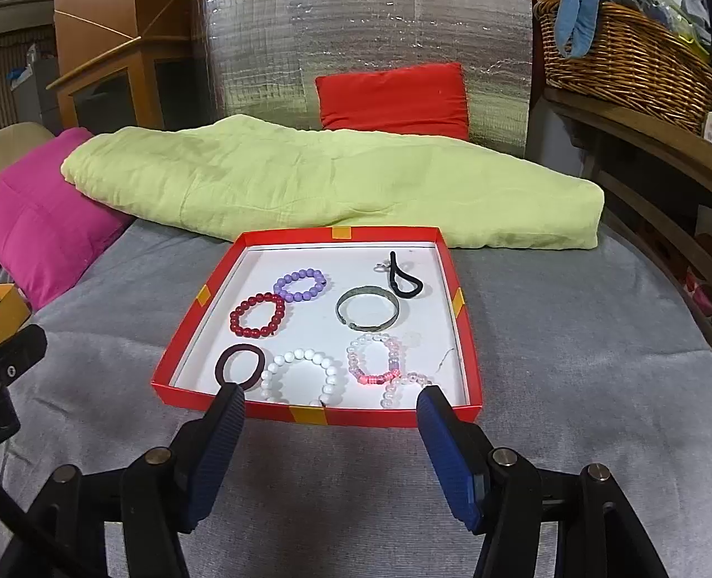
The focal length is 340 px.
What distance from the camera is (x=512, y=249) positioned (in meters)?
0.455

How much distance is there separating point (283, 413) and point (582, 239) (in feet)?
1.574

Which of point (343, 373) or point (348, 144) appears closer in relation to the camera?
point (343, 373)

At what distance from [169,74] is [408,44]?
70.2 centimetres

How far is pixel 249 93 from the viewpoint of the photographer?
2.963 feet

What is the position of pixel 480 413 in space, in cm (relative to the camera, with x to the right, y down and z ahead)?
(10.1, 9.8, 24.8)

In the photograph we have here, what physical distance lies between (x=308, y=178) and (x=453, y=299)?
0.886ft

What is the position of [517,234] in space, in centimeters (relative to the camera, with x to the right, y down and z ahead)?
(22.3, -7.5, 43.1)

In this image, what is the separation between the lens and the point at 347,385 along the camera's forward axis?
0.273m

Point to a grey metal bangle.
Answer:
(368, 308)

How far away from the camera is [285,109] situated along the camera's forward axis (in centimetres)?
93.2

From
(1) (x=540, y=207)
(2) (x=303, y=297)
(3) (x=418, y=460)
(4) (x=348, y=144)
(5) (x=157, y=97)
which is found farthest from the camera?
(5) (x=157, y=97)

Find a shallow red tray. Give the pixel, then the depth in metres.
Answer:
(311, 413), 0.233 metres

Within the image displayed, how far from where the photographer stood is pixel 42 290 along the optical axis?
37.0cm

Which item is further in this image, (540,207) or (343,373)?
(540,207)

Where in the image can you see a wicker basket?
(623, 58)

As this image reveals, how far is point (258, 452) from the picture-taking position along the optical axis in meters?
0.227

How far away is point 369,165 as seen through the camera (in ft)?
1.594

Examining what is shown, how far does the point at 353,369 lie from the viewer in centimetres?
28.1

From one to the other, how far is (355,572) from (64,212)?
2.118ft

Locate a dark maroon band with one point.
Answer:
[240,363]
